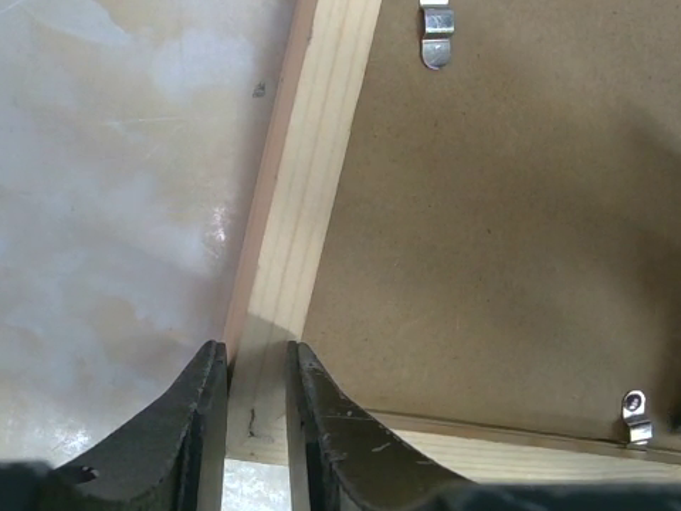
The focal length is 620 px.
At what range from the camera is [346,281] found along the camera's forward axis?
165 millimetres

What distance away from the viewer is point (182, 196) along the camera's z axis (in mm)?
153

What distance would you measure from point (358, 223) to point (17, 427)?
104mm

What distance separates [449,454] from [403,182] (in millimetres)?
78

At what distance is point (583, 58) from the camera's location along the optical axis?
7.03 inches

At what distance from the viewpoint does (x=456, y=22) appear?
16.4 centimetres

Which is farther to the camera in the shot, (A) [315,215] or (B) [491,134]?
(B) [491,134]

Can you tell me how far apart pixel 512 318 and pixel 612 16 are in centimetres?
8.7

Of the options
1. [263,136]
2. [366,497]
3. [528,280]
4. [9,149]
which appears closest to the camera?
[366,497]

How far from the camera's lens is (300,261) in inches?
5.91

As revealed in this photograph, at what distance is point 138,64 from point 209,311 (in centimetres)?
6.5

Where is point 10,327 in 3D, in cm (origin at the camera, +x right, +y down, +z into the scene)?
(-8.3, 1.8, 14.3)

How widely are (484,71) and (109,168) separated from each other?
100mm

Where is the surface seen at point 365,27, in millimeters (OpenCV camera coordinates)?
(5, -53, 147)

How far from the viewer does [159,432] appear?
8.8 cm

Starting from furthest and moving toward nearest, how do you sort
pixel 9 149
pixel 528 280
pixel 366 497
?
1. pixel 528 280
2. pixel 9 149
3. pixel 366 497

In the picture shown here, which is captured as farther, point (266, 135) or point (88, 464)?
point (266, 135)

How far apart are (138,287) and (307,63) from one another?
0.069 m

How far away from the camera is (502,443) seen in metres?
0.182

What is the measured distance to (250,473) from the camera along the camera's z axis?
17.1cm

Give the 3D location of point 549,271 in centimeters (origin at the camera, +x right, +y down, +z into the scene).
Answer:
(5.9, 0.5, 18.6)

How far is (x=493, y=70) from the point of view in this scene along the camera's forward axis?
0.170 metres

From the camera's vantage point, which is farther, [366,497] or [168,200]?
[168,200]
